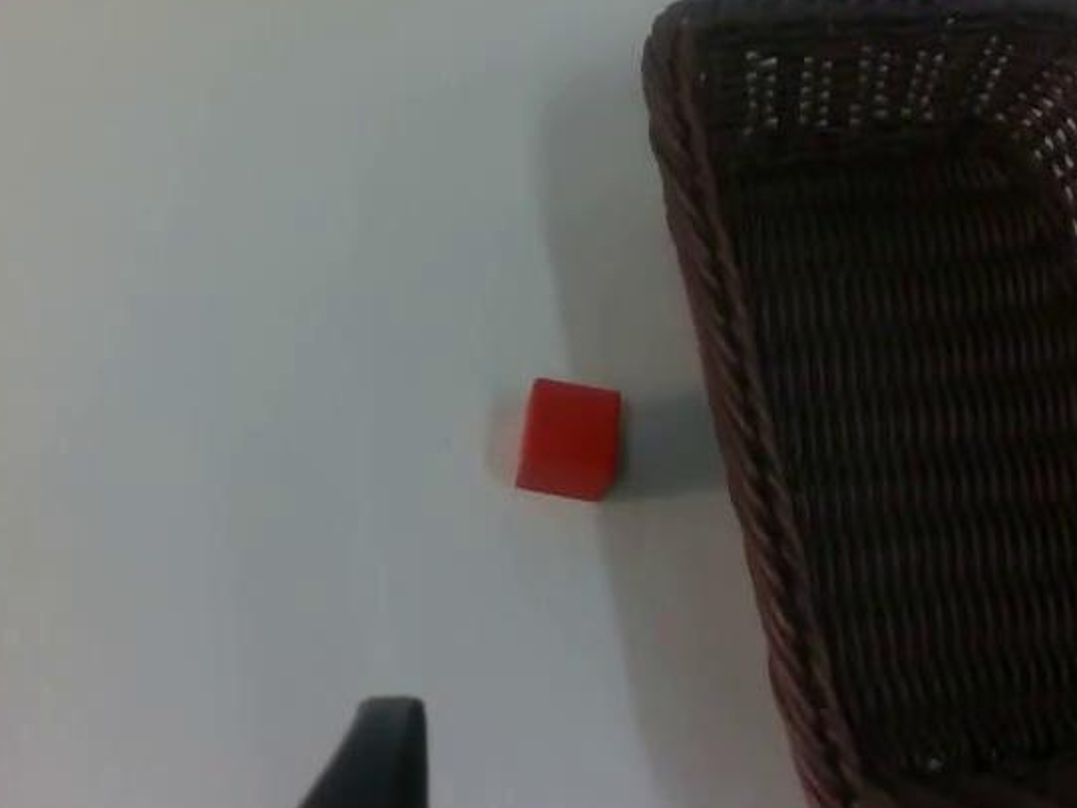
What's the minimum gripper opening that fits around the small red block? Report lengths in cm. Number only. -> 3.0
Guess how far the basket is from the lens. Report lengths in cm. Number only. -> 46.9
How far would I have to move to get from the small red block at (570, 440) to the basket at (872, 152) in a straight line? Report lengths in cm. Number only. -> 18.5
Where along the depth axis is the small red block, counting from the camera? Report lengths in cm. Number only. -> 38.5
